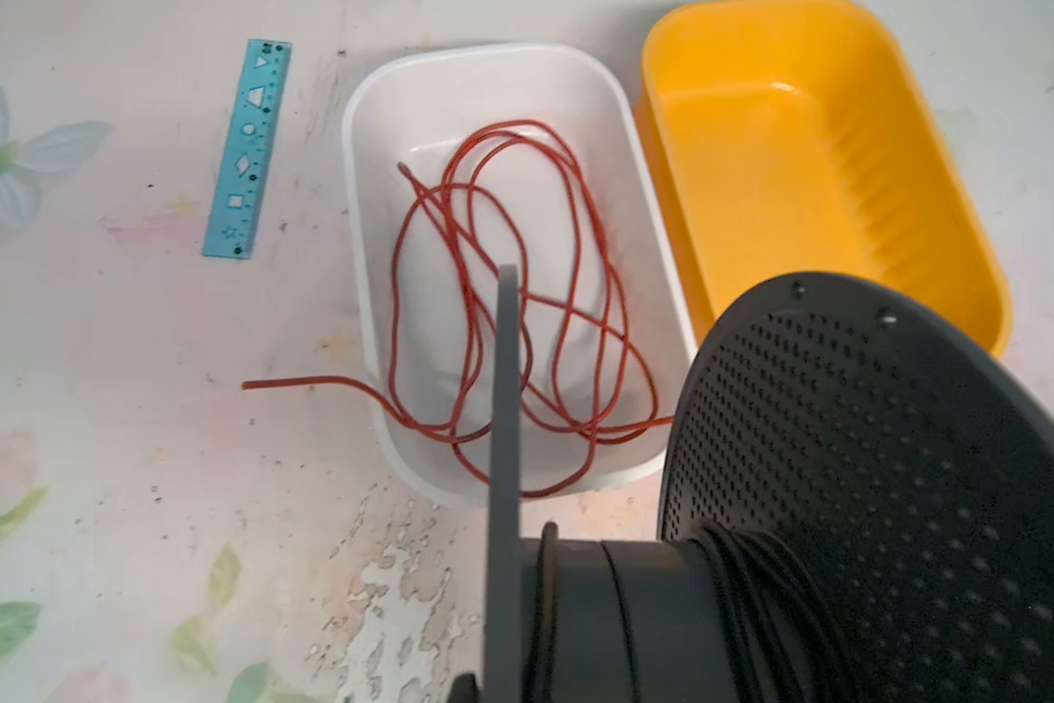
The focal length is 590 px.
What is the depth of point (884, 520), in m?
0.09
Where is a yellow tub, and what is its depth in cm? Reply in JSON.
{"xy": [794, 146], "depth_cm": 41.5}
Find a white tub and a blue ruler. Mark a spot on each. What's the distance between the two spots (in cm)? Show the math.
White tub: pixel (424, 99), depth ≈ 36.8 cm
Blue ruler: pixel (231, 231), depth ≈ 37.9 cm
Difference in the image plane ≈ 14.5 cm
Depth difference = 37.9 - 36.8 = 1.1 cm
Total distance = √(difference in the image plane² + depth difference²) = √(14.5² + 1.1²) = 14.5 cm
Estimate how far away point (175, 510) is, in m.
0.33
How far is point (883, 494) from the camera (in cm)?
9.4
